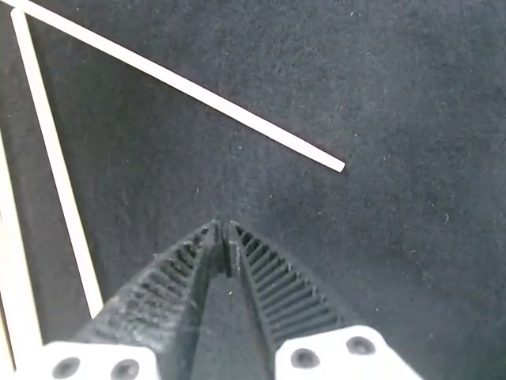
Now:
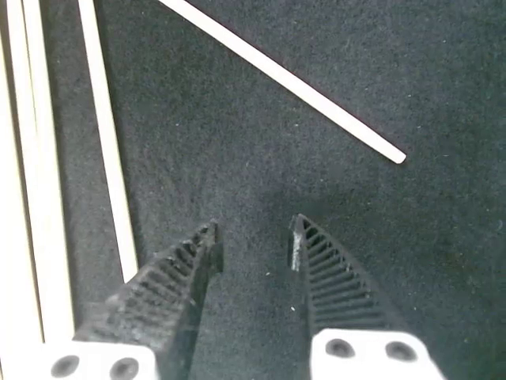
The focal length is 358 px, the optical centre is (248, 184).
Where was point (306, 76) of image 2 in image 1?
[243, 101]
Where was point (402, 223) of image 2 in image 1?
[352, 228]
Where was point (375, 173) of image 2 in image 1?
[320, 184]
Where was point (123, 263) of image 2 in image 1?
[89, 300]
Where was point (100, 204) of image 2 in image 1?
[61, 246]
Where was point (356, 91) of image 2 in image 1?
[292, 109]
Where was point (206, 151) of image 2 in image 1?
[158, 182]
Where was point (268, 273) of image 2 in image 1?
[230, 293]
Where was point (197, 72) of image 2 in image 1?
[140, 109]
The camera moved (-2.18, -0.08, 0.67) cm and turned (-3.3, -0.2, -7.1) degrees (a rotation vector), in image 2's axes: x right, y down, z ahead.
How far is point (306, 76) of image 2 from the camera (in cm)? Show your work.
In image 1: (243, 101)
Lens distortion: small
Corrected for the turn = (243, 101) rotated by (3.3, 0.2, 7.1) degrees = (256, 79)
Shift in x = 256 - 306 = -50 px
Pixels from centre = 256 - 248 = 8 px
Depth = (focal length * move right - pixels from centre * move ahead) / shift = (358 * (-2.18) - 8 * 0.67) / (-50) = (-780.44 - 5.36) / (-50) = -785.8 / (-50) = 15.7 cm
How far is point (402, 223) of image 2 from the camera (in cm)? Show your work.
In image 1: (352, 228)
Lens distortion: small
Corrected for the turn = (352, 228) rotated by (3.3, 0.2, 7.1) degrees = (348, 220)
Shift in x = 348 - 402 = -54 px
Pixels from centre = 348 - 248 = 100 px
Depth = (focal length * move right - pixels from centre * move ahead) / shift = (358 * (-2.18) - 100 * 0.67) / (-54) = (-780.44 - 67) / (-54) = -847.44 / (-54) = 15.7 cm
